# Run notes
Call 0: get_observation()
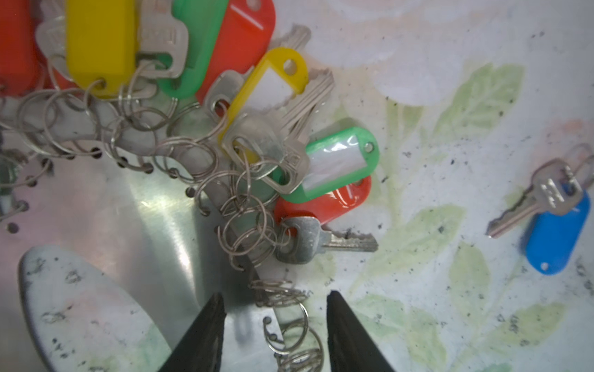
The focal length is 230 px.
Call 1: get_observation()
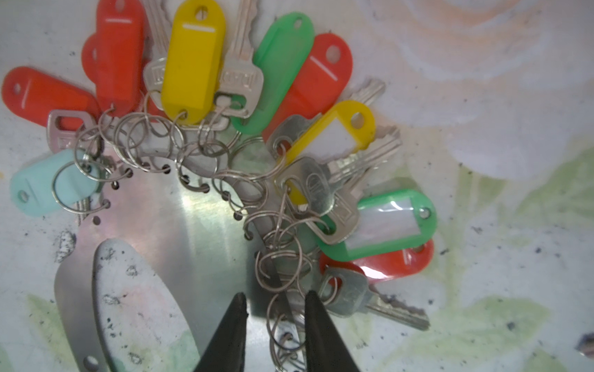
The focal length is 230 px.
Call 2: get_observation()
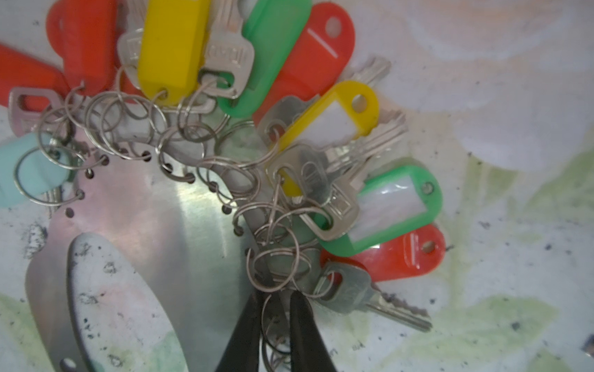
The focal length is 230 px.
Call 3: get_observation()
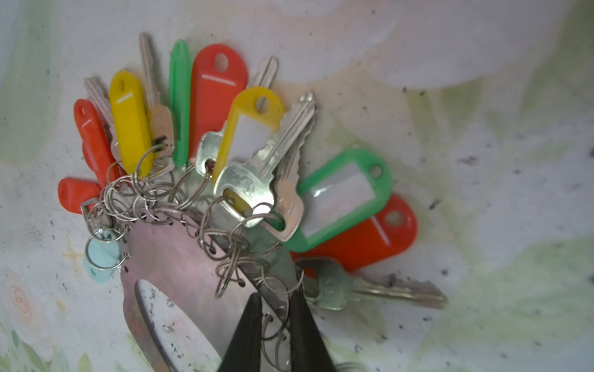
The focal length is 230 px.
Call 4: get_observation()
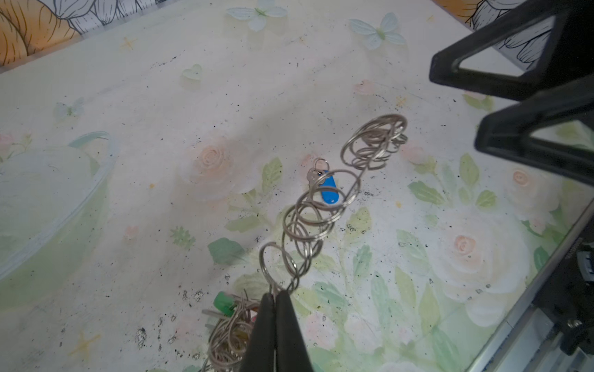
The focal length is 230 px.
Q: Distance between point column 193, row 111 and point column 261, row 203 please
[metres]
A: roughly 0.178m
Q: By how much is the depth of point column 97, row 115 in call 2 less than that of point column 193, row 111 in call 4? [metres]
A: 0.267m
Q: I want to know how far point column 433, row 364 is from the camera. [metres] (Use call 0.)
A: roughly 0.151m
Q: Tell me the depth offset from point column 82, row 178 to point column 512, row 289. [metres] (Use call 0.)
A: roughly 0.066m
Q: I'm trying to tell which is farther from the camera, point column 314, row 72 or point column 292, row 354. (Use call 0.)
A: point column 292, row 354
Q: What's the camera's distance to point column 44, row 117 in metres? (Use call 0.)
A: roughly 0.079m
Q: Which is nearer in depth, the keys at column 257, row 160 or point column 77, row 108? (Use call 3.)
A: the keys at column 257, row 160
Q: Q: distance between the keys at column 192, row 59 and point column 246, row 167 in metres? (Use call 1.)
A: roughly 0.046m
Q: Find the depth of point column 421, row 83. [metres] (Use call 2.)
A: roughly 0.089m
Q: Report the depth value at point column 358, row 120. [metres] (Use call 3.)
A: roughly 0.081m
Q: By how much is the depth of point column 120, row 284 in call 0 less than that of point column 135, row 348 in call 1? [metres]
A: 0.020m
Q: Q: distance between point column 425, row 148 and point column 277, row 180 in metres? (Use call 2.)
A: roughly 0.058m
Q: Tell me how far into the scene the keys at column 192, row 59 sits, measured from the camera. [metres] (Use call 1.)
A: roughly 0.089m
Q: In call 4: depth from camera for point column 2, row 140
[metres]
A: roughly 0.299m
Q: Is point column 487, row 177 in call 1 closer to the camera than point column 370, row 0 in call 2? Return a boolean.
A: false
